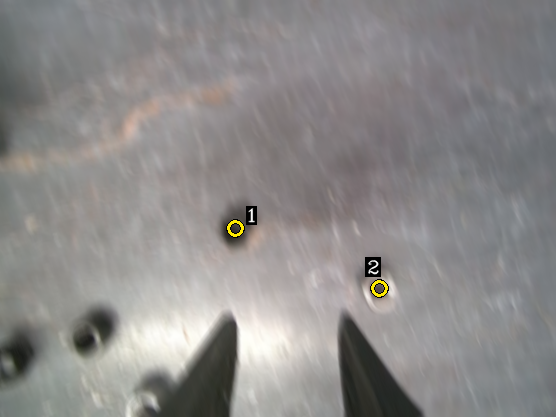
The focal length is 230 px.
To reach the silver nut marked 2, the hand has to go right.
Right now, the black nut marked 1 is 87 mm from the gripper tips.
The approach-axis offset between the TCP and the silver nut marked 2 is 65 mm.
